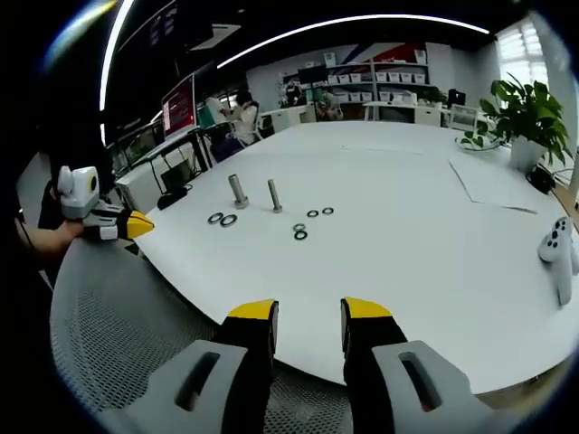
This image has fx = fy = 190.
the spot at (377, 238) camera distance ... 241 millimeters.
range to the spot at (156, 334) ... 160 millimeters.
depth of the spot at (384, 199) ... 311 millimeters.
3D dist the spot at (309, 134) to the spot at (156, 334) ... 905 millimeters.
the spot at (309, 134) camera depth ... 844 millimeters.
